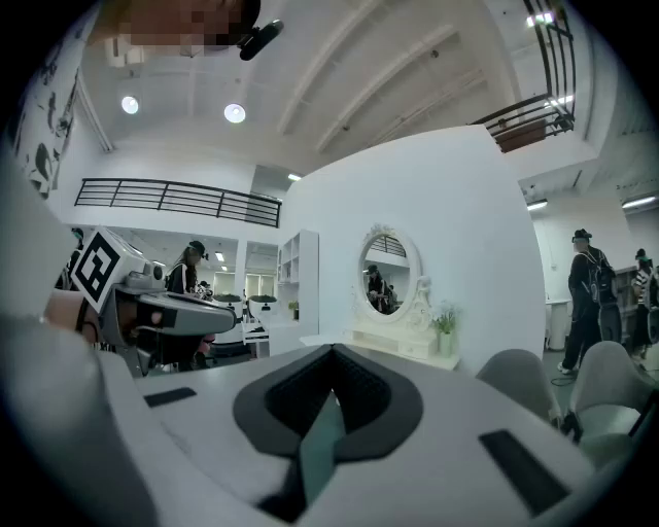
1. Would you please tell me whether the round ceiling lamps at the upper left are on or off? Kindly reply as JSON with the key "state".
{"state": "on"}
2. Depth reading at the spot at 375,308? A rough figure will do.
4 ft
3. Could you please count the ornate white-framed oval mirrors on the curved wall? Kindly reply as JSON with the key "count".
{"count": 1}
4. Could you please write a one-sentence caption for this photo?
A fisheye view of a bright white room with a curved wall, a vanity area, black railings and people in the background.
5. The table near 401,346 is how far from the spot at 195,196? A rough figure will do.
15 ft
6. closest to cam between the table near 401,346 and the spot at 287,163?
the table near 401,346
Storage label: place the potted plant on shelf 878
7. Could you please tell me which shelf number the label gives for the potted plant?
Shelf 878
